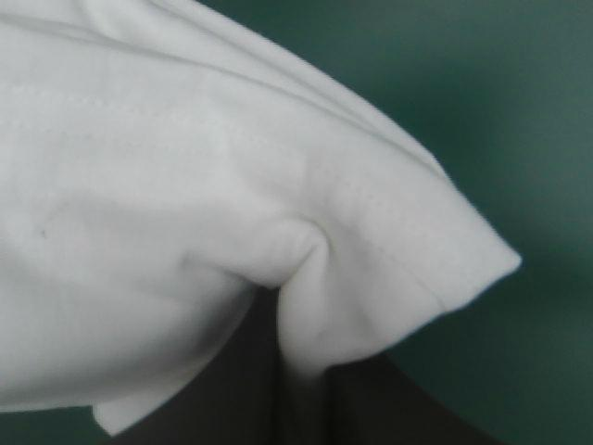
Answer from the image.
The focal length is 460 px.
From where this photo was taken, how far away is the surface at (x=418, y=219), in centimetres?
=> Approx. 8.3cm.
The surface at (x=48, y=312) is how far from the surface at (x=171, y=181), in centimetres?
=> Approx. 4.1cm.
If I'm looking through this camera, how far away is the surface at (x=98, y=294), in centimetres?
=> Approx. 10.6cm.
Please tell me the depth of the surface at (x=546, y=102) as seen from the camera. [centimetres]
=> Approx. 10.2cm.
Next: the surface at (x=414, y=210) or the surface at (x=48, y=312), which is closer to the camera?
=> The surface at (x=414, y=210).
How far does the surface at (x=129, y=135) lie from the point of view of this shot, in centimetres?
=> Approx. 10.1cm.
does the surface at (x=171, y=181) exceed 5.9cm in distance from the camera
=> Yes.
